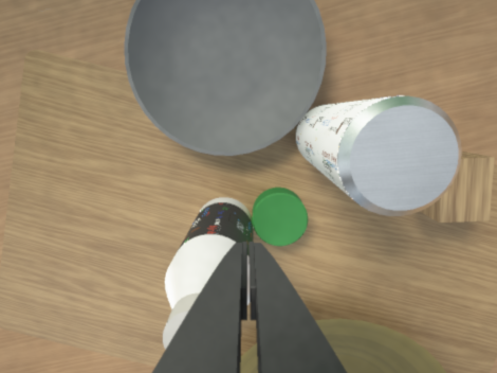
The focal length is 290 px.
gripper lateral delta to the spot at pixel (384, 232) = right 13 cm
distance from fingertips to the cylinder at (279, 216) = 11 cm
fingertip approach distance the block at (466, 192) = 8 cm
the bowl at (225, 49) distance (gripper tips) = 17 cm
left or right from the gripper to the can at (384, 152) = right
